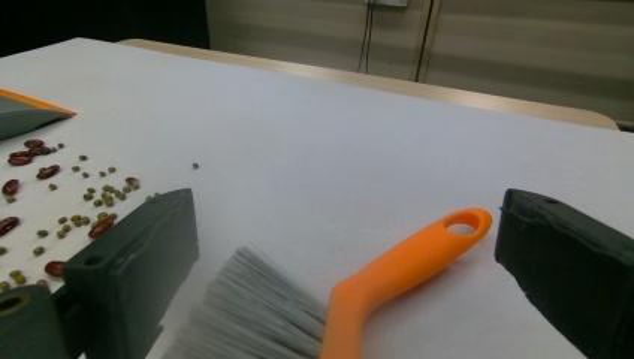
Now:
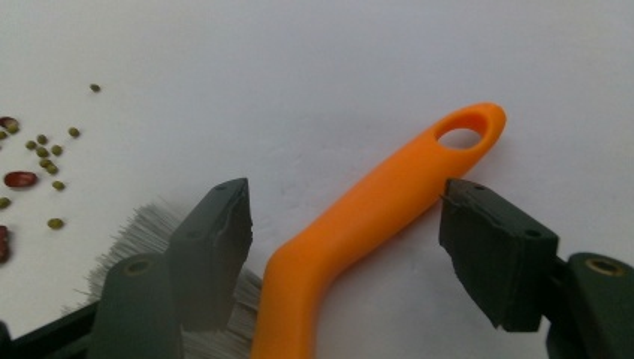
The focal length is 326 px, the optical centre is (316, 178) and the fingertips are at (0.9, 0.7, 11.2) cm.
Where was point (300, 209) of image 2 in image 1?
[346, 266]
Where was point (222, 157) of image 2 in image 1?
[289, 224]
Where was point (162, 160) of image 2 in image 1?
[247, 220]
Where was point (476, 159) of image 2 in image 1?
[472, 243]
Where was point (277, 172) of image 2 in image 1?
[329, 240]
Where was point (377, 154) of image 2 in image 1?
[400, 235]
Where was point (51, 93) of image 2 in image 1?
[163, 165]
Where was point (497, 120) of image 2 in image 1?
[486, 219]
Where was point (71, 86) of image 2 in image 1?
[179, 162]
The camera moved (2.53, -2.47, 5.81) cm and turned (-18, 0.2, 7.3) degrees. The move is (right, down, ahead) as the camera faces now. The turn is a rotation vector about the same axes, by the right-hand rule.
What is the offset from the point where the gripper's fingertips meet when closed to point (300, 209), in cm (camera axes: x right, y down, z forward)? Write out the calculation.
Same point in image 1: (346, 266)
Lens distortion: small
With the camera's turn undone = (346, 266) rotated by (18, -0.2, -7.3) degrees = (348, 158)
Shift in y = 158 − 209 = -51 px
Pixels from centre = 158 − 178 = -20 px
Depth = (focal length × move down − pixels from centre × move ahead) / shift = (326 × (-2.47) − (-20) × 5.81) / (-51) = (-805.22 − (-116.2)) / (-51) = -689.02 / (-51) = 13.5 cm
Right of the camera = (x − centre x) × depth / focal length = (300 − 316) × 13.5 / 326 = -0.7 cm
Down from the camera = (y − centre y) × depth / focal length = (209 − 178) × 13.5 / 326 = 1.3 cm
From the fingertips = (right, down, depth) − fingertips = (-0.7, 1.3, 13.5) − (0.9, 0.7, 11.2) = (-1.6, 0.6, 2.3) cm
Would the fingertips close on that exact spot? no
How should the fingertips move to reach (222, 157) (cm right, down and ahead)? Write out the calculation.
Same point in image 1: (289, 224)
Lens distortion: small
With the camera's turn undone = (289, 224) rotated by (18, -0.2, -7.3) degrees = (287, 124)
Shift in x = 287 − 222 = 65 px
Pixels from centre = 287 − 316 = -29 px
Depth = (focal length × move right − pixels from centre × move ahead) / shift = (326 × 2.53 − (-29) × 5.81) / 65 = (824.78 − (-168.49)) / 65 = 993.27 / 65 = 15.3 cm
Right of the camera = (x − centre x) × depth / focal length = (222 − 316) × 15.3 / 326 = -4.4 cm
Down from the camera = (y − centre y) × depth / focal length = (157 − 178) × 15.3 / 326 = -1.0 cm
From the fingertips = (right, down, depth) − fingertips = (-4.4, -1.0, 15.3) − (0.9, 0.7, 11.2) = (-5.3, -1.7, 4.1) cm
Would the fingertips close on that exact spot? no
